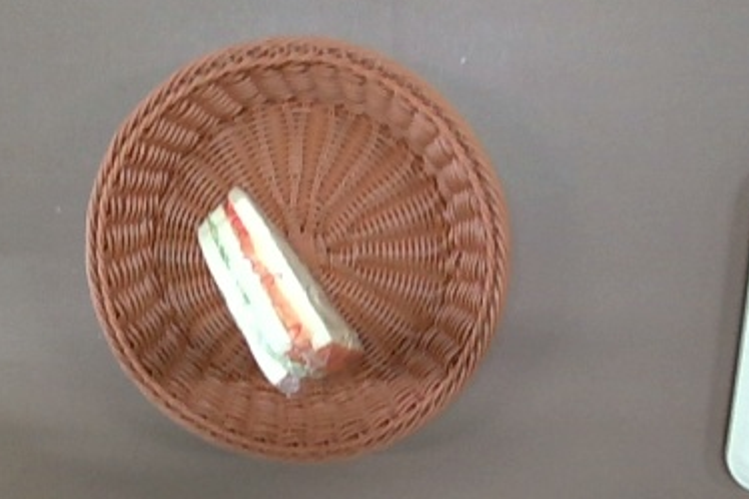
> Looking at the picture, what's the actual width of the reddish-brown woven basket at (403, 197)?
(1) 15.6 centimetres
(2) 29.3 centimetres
(2) 29.3 centimetres
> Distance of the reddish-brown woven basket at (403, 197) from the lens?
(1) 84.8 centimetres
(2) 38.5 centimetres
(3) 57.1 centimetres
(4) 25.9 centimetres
(3) 57.1 centimetres
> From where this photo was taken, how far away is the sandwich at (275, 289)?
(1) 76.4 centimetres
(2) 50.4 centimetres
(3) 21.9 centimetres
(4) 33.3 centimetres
(2) 50.4 centimetres
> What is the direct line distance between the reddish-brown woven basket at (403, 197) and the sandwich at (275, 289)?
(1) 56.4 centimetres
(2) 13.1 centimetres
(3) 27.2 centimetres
(2) 13.1 centimetres
